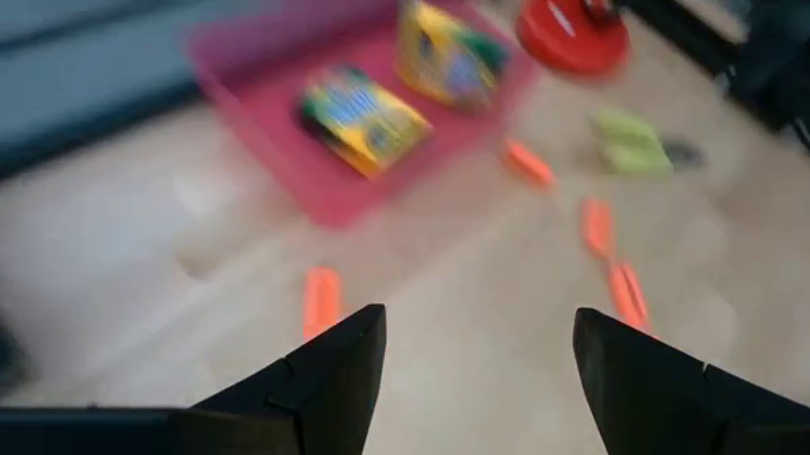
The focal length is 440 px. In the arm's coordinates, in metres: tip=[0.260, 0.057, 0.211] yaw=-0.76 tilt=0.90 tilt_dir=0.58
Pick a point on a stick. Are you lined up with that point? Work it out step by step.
Stick: at (323, 298)
Spot straight below the gripper: (365, 434)
Gap right in the picture ≈ -0.039 m
Gap up in the picture ≈ 0.091 m
Picture right, in the arm's axes = (cos(yaw), sin(yaw)) = (cos(-0.76), sin(-0.76)) = (0.725, -0.689)
Picture up, in the arm's axes = (-sin(yaw), cos(yaw)) = (0.689, 0.725)
Move = gap right × picture right + gap up × picture up = -0.039 × (0.725, -0.689) + 0.091 × (0.689, 0.725) = (0.034, 0.093) m
New position = tip + move = (0.260, 0.057) + (0.034, 0.093) = (0.294, 0.150) m
Distance to move = √(0.034² + 0.093²) = 0.099 m
Lined up (within 0.02 m)? 0.099 ≥ 0.02, so no
